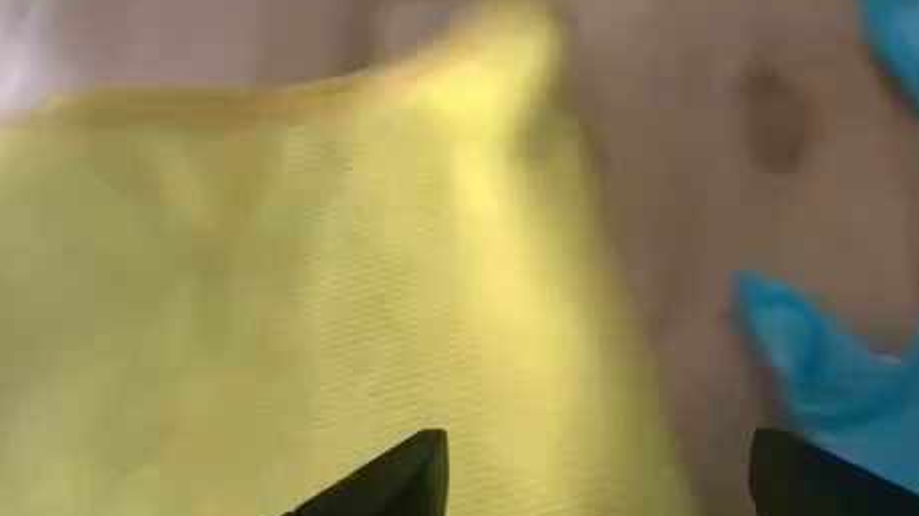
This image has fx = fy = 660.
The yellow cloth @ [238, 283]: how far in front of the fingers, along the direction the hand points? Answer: 6.2 cm
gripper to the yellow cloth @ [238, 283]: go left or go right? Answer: left
